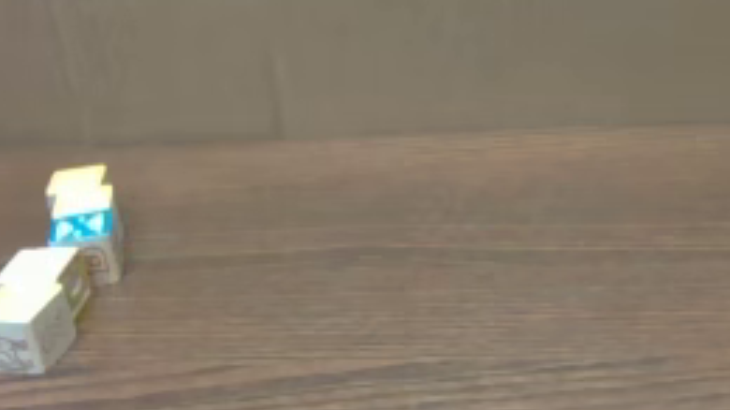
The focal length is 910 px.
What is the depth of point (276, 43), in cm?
62.1
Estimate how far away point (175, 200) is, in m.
0.567
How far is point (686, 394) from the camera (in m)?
0.381
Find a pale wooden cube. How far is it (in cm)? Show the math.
Location: (23, 321)
Edges: (23, 285), (23, 372)
Size in pixels = 372 − 285 = 87 px
Actual size ≈ 3.9 cm
Distance from the camera = focal length × actual size ÷ size in pixels = 910 × 3.9 ÷ 87 = 40.8 cm
